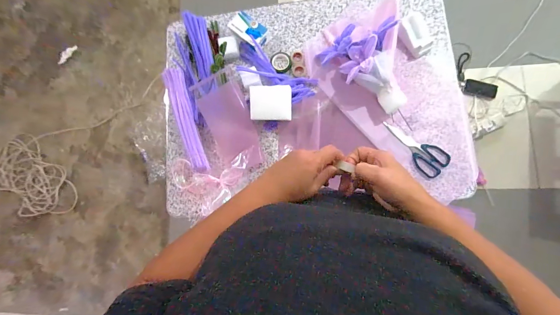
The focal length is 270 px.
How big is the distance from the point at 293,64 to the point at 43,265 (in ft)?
6.426

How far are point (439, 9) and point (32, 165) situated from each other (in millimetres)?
2217

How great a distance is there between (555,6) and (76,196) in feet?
9.258

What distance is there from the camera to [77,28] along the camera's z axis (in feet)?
5.823

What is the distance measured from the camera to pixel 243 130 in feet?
2.438

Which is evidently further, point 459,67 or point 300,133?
point 459,67

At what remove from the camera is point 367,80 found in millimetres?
657

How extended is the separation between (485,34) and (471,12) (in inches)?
5.95

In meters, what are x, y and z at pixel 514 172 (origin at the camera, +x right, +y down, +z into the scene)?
(1.135, 0.070, 1.310)

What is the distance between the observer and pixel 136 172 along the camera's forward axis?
157.0 cm

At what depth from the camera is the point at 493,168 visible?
4.441 ft

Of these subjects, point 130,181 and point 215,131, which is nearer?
point 215,131

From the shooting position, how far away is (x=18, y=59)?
1.809 metres

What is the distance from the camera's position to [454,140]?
677mm

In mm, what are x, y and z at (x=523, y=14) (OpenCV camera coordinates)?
(1226, -718, 1361)

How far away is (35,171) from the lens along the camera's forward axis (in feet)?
5.497

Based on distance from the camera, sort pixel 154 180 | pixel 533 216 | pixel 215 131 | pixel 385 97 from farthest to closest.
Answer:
1. pixel 154 180
2. pixel 533 216
3. pixel 215 131
4. pixel 385 97

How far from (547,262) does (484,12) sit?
125.0 cm

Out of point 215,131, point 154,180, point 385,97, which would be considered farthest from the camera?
point 154,180

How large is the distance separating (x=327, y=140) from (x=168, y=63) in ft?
1.711

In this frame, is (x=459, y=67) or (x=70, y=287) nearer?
(x=459, y=67)

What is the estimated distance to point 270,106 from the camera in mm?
700

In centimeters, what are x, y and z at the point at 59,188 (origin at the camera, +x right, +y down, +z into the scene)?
(-134.2, 18.6, 164.7)
